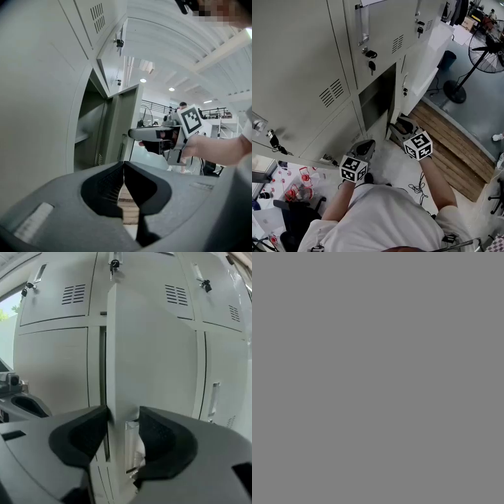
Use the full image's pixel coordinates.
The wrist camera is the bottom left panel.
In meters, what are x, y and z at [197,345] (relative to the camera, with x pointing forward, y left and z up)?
(0.218, -0.195, 0.080)

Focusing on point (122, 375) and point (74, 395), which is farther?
point (74, 395)

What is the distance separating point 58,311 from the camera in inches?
7.60

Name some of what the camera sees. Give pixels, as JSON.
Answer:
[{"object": "door", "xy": [151, 360]}]

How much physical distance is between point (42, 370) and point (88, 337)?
0.169 meters

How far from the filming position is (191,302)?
7.68 inches

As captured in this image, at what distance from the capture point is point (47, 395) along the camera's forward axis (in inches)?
9.42

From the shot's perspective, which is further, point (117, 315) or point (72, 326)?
point (72, 326)

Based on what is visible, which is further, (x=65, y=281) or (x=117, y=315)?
(x=65, y=281)

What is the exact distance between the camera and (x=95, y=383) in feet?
0.766

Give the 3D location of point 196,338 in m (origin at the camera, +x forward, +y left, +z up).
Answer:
(0.218, -0.198, 0.103)

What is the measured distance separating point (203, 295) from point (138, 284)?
0.732ft

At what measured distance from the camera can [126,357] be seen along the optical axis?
96 mm

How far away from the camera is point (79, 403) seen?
0.244 metres

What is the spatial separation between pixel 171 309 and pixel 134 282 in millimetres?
123

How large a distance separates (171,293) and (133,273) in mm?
122

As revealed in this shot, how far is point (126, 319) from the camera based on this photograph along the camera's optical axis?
0.088m

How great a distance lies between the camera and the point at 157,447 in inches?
2.84
